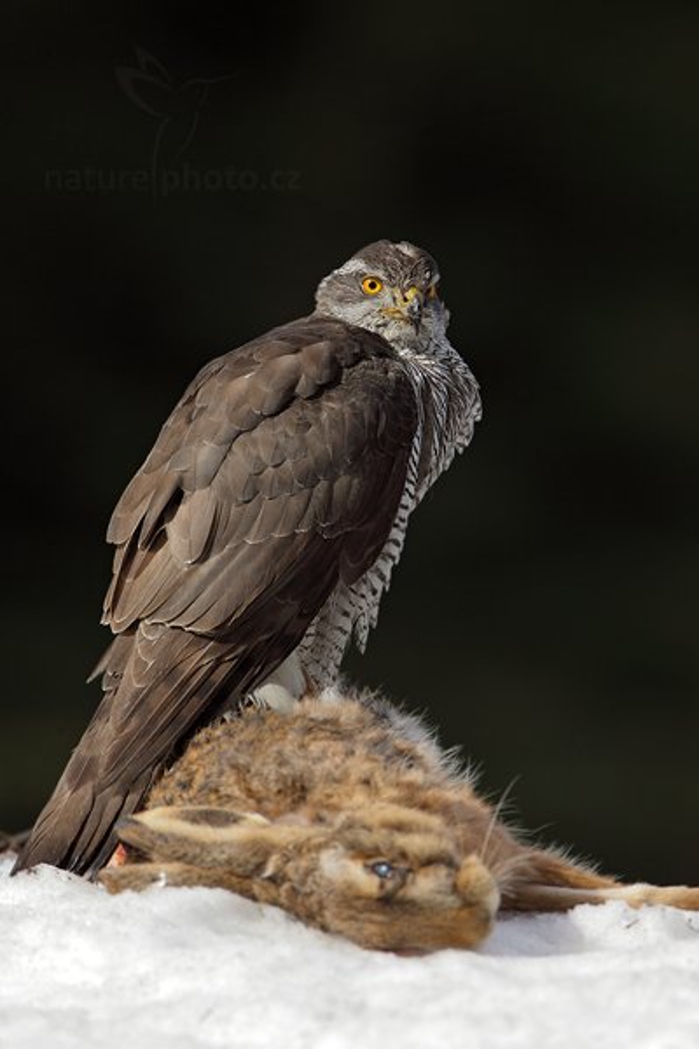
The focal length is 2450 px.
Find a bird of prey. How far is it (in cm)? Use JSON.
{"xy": [262, 528], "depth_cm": 166.4}
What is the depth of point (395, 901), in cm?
122.6
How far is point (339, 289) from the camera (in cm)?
198.3
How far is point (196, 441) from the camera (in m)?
1.69
